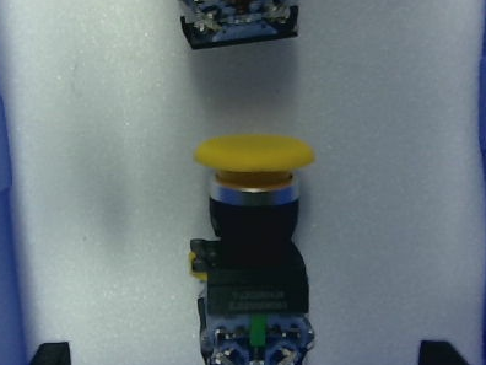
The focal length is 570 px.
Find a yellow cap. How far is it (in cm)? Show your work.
Pixel: (239, 153)
Edge pixels: (195, 153), (313, 153)
Span in pixels = 313 − 195 = 118 px
True span ≈ 4.0 cm
Depth = focal length × true span ÷ span in pixels = 570 × 4.0 ÷ 118 = 19.3 cm
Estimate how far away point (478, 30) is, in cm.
20.3
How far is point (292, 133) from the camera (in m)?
0.206
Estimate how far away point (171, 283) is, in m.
0.214
